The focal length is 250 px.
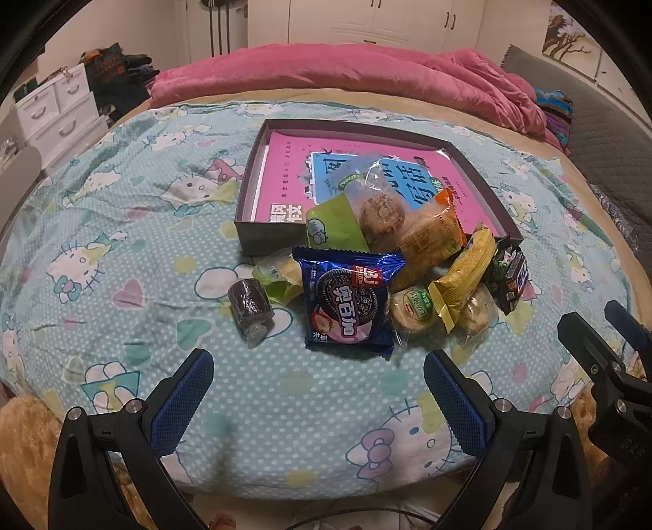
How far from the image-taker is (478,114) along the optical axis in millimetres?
625

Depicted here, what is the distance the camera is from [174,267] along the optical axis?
0.192 metres

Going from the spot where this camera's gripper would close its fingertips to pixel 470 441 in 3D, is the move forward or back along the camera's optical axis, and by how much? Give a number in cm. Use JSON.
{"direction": "back", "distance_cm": 7.1}

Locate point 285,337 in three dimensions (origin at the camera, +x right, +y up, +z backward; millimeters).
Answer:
(-25, -42, -175)

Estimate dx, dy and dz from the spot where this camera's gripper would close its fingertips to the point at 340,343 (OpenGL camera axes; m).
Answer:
(0.013, -0.008, -0.036)

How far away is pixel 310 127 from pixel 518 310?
0.359m

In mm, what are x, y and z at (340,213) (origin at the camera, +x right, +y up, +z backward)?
(13, 46, -170)

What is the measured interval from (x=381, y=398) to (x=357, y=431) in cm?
2.9

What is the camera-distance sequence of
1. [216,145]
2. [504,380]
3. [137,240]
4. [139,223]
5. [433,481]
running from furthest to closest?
1. [216,145]
2. [139,223]
3. [137,240]
4. [504,380]
5. [433,481]

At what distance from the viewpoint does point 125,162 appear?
0.282m

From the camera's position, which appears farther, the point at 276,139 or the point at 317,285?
the point at 276,139

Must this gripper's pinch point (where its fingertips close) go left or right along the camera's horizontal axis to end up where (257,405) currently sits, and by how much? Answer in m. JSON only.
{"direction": "left", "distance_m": 0.042}

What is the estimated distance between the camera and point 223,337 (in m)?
0.170

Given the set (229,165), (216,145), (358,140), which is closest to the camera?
(229,165)

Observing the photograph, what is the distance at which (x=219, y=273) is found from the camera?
194mm

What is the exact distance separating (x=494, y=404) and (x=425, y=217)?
14.3cm

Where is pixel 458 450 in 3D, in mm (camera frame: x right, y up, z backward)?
(108, -135, -142)

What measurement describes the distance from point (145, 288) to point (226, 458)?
154mm

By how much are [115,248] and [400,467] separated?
12.86 inches

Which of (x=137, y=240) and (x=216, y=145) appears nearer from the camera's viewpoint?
(x=137, y=240)

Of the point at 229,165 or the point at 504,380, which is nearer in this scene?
the point at 504,380

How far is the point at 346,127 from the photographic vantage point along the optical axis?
0.327 meters

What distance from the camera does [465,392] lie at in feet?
0.236

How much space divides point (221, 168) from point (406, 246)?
0.788 feet

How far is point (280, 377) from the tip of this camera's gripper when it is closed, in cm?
5.1

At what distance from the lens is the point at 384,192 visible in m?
0.154

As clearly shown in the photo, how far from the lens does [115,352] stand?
0.491 feet
